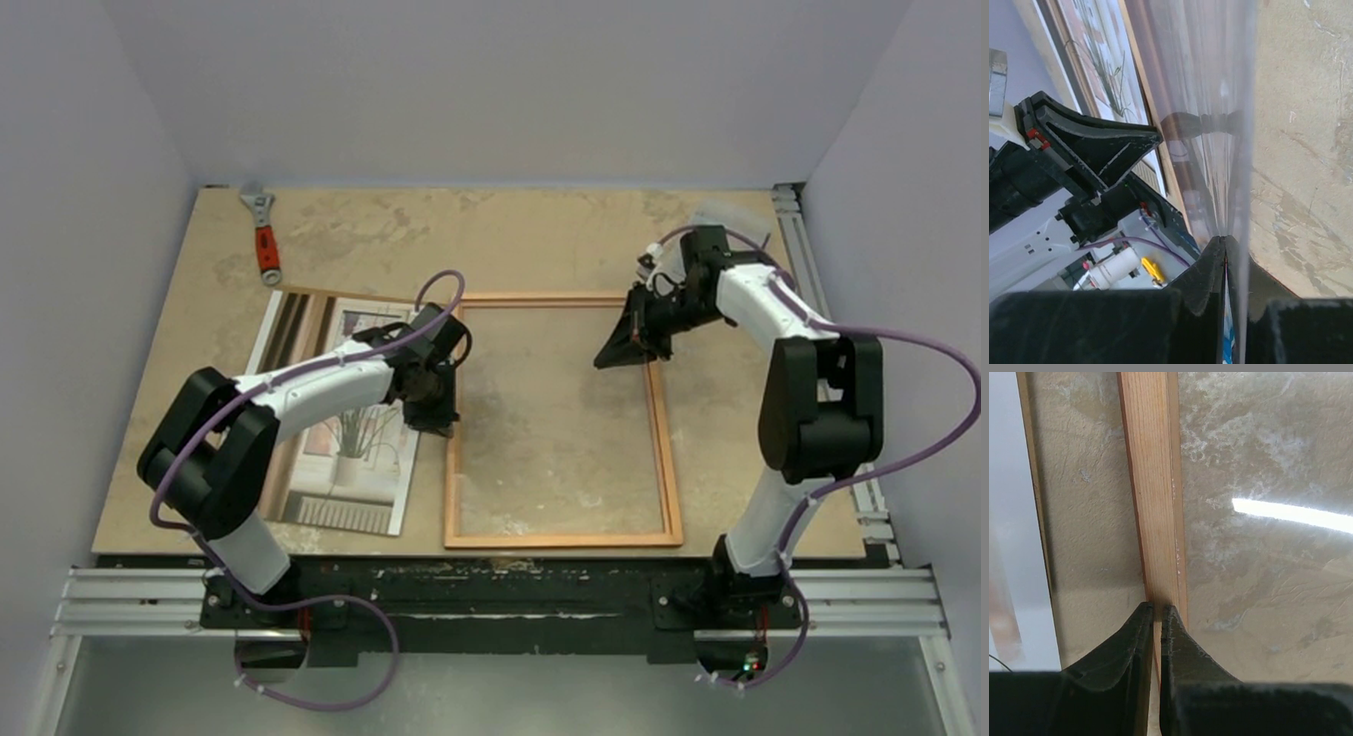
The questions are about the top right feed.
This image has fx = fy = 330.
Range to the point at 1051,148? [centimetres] ~30.7 cm.
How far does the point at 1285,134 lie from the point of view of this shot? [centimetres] ~22.6 cm.
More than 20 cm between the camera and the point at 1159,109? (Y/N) Y.
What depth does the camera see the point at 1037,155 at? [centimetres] ~30.3 cm.
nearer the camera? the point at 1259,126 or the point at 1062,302 The point at 1062,302.
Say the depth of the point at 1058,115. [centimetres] ~31.2 cm.
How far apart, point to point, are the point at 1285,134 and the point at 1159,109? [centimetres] ~18.7 cm.
